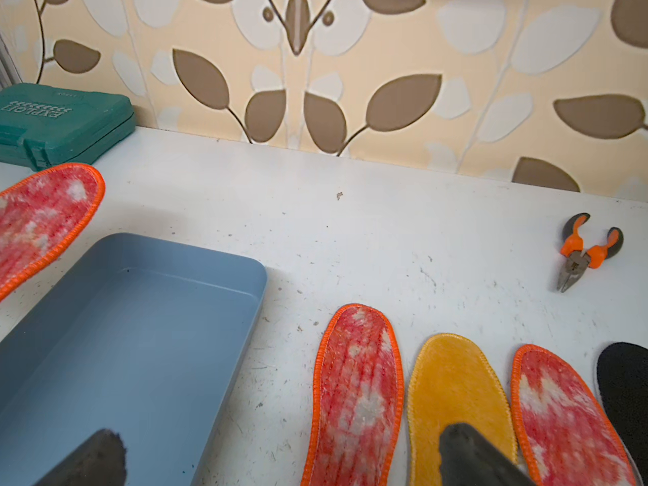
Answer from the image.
Estimate the camera's range to the spot at pixel [294, 281]. Spell it out.
thirty-eight centimetres
depth of the spot at pixel [536, 0]
Spell it out.
forty-six centimetres
Tell me the distance between the camera and the spot at pixel [320, 363]. Spell it out.
thirty centimetres
Farther one, the spot at pixel [389, 324] or the spot at pixel [314, 186]?
the spot at pixel [314, 186]
What is the depth value of the spot at pixel [229, 425]? Spell it out.
twenty-six centimetres
Give the 3D distance separating the spot at pixel [389, 324] and the spot at pixel [229, 425]. Spell it out.
seventeen centimetres
Work out how far the spot at pixel [419, 331] is from the camera's viewpoint. Spell it out.
thirty-five centimetres
Quick check: how far is the spot at pixel [294, 281] from the spot at pixel [536, 0]? Spell it out.
forty-three centimetres
